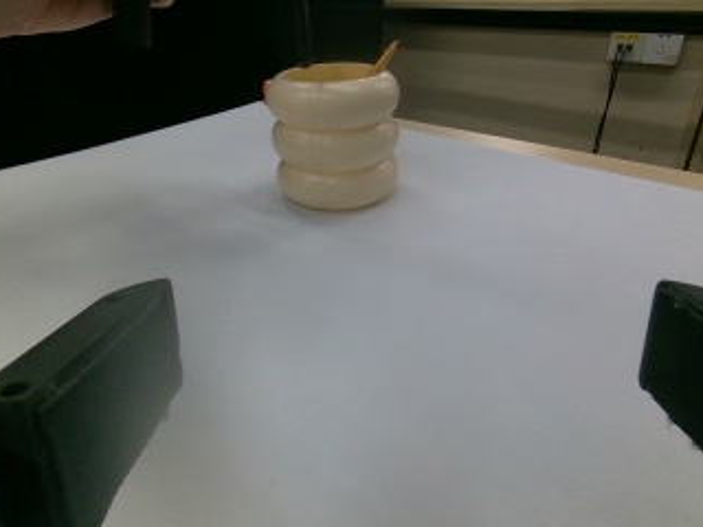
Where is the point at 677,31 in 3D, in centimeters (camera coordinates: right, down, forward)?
(63.3, -45.0, 89.9)

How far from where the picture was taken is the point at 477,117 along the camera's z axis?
163.5cm

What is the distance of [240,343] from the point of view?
25.6 cm

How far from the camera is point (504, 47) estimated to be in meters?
1.476

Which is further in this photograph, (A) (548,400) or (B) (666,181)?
(B) (666,181)

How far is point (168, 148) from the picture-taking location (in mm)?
553

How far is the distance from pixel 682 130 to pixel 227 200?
53.67 inches

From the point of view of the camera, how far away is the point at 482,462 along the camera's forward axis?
0.610 feet

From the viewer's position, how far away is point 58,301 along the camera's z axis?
299 millimetres

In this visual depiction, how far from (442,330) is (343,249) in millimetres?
107

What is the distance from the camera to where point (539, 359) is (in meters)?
0.231

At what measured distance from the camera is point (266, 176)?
1.507 ft

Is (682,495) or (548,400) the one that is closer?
(682,495)

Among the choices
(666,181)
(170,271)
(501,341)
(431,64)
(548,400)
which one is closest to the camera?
(548,400)

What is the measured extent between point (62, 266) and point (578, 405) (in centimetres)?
33.2

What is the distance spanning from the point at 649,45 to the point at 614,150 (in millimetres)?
299

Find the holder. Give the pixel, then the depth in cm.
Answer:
(332, 135), 34.9 cm

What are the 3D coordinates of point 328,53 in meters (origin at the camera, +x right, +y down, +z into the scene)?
(-0.060, -0.556, 1.263)
